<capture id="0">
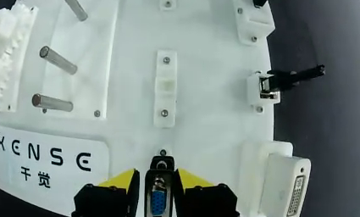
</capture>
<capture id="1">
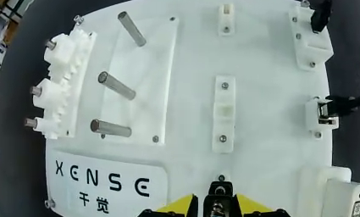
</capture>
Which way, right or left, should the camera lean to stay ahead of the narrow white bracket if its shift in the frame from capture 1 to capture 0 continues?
Left
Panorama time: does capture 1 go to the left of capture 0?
Yes
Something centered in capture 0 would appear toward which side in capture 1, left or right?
Right
